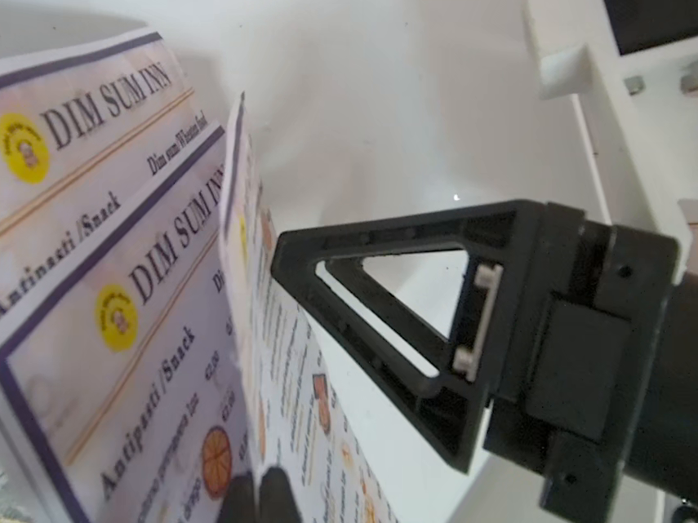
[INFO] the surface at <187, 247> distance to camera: 14.4 cm
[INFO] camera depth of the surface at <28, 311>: 8.5 cm
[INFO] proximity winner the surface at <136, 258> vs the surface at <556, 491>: the surface at <136, 258>
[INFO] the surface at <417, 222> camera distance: 16.5 cm
